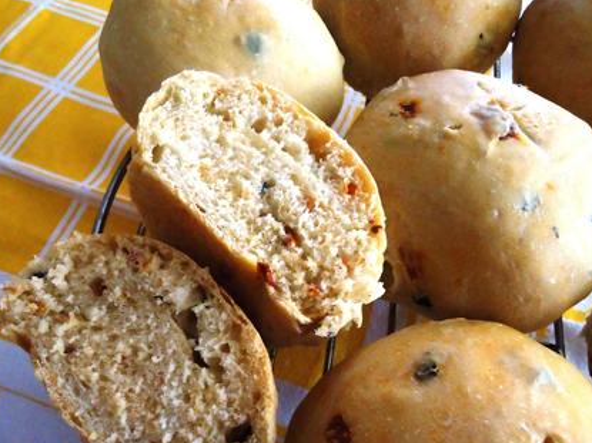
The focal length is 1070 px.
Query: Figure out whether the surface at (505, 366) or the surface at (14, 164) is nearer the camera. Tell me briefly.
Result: The surface at (505, 366), it seems.
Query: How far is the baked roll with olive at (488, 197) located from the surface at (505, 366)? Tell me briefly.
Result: Around 49 millimeters, point to point.
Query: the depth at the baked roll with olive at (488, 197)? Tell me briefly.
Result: Around 292 millimeters.
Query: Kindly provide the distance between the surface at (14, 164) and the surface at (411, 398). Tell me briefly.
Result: Estimated: 206 millimeters.
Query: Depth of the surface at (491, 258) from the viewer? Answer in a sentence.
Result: The depth is 294 millimeters.
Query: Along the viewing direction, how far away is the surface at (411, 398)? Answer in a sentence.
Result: It's roughly 265 millimeters from the lens.
